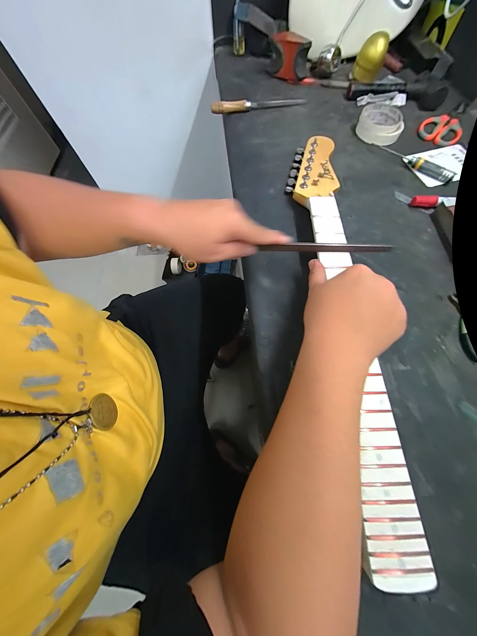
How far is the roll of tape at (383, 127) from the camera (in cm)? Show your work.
Opposite edges: (356, 125), (404, 125)
Real span across the line of sight: about 10.7 cm
Apparent span = 404 - 356 = 48 px
Focal length: about 200 px
Distance from the camera = focal length * real span / apparent span = 200 * 10.7 / 48 = 44.6 cm
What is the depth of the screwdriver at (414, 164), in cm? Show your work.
Opposite edges: (379, 147), (452, 181)
Real span across the line of sight: about 16.3 cm
Apparent span = sqrt((452 - 379)^2 + (181 - 147)^2) = 81 px
Distance from the camera = focal length * real span / apparent span = 200 * 16.3 / 81 = 40.2 cm
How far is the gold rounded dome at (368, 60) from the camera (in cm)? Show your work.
Opposite edges: (380, 31), (362, 83)
Real span across the line of sight: about 13.7 cm
Apparent span = sqrt((380 - 362)^2 + (83 - 31)^2) = 55 px
Distance from the camera = focal length * real span / apparent span = 200 * 13.7 / 55 = 49.8 cm
